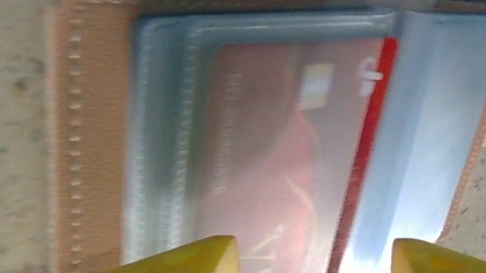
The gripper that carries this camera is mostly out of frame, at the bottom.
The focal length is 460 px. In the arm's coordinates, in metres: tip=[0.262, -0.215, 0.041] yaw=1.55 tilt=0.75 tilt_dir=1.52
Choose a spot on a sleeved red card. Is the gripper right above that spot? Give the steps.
Sleeved red card: pixel (286, 152)
Spot straight below the gripper: (257, 212)
Gap right in the picture ≈ 0.009 m
Gap up in the picture ≈ 0.013 m
Picture right, in the arm's axes = (cos(yaw), sin(yaw)) = (cos(1.55), sin(1.55)) = (0.021, 1.000)
Picture up, in the arm's axes = (-sin(yaw), cos(yaw)) = (-1.000, 0.021)
Move = gap right · picture right + gap up · picture up = 0.009 · (0.021, 1.000) + 0.013 · (-1.000, 0.021) = (-0.013, 0.009) m
New position = tip + move = (0.262, -0.215) + (-0.013, 0.009) = (0.249, -0.206) m
Length of the move = √((-0.013)² + 0.009²) = 0.016 m
Lined up (within 0.02 m)? 0.016 < 0.02, so yes
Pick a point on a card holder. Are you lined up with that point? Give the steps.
Card holder: pixel (84, 142)
Spot straight below the gripper: (257, 212)
Gap right in the picture ≈ -0.030 m
Gap up in the picture ≈ 0.029 m
Picture right, in the arm's axes = (cos(yaw), sin(yaw)) = (cos(1.55), sin(1.55)) = (0.021, 1.000)
Picture up, in the arm's axes = (-sin(yaw), cos(yaw)) = (-1.000, 0.021)
Move = gap right · picture right + gap up · picture up = -0.030 · (0.021, 1.000) + 0.029 · (-1.000, 0.021) = (-0.030, -0.029) m
New position = tip + move = (0.262, -0.215) + (-0.030, -0.029) = (0.232, -0.244) m
Length of the move = √((-0.030)² + (-0.029)²) = 0.042 m
Lined up (within 0.02 m)? 0.042 ≥ 0.02, so no
